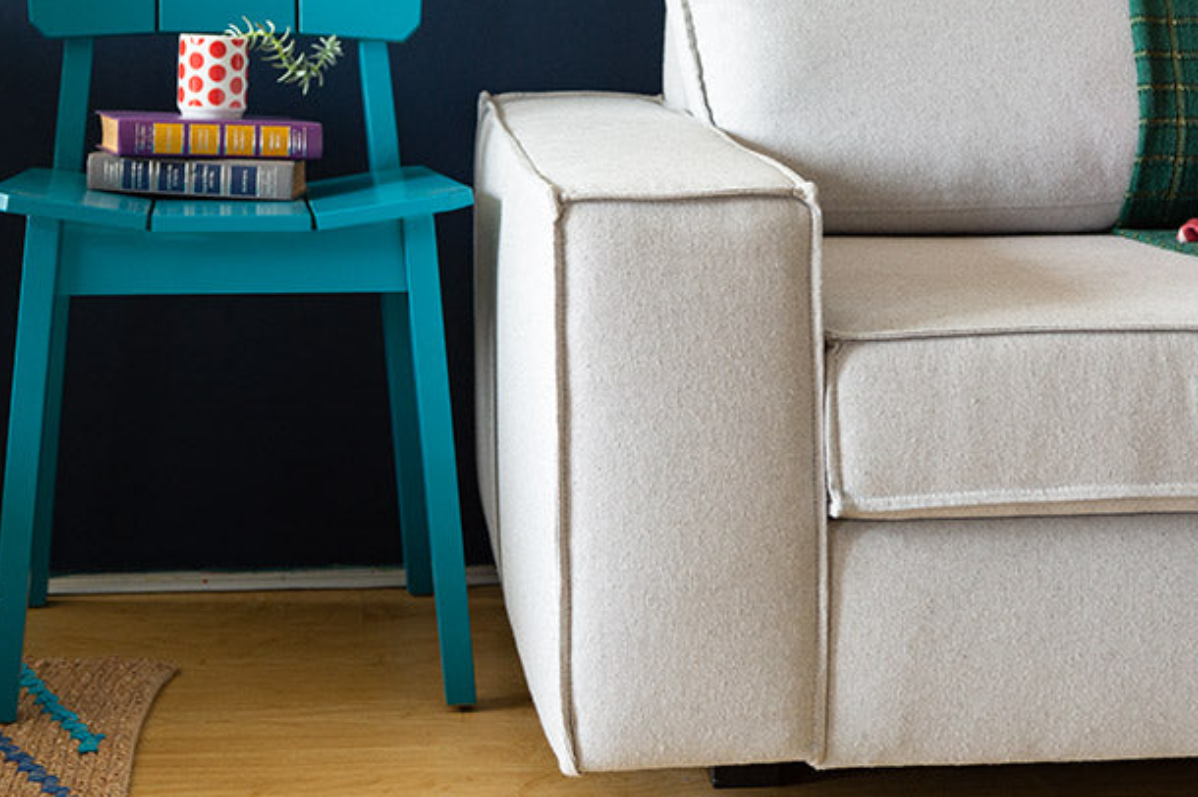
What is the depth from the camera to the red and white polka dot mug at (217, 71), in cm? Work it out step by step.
Opposite edges: (212, 34), (212, 119)
True span across the line of sight ≈ 8.1 cm
Span in pixels = 119 - 34 = 85 px
Focal length ≈ 1610 px
Depth = focal length · true span / span in pixels = 1610 · 8.1 / 85 = 153.4 cm
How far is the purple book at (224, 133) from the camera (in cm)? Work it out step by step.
Opposite edges: (100, 133), (323, 140)
True span across the line of sight ≈ 20.9 cm
Span in pixels = √((323 - 100)² + (140 - 133)²) = 223 px
Depth = focal length · true span / span in pixels = 1610 · 20.9 / 223 = 150.9 cm
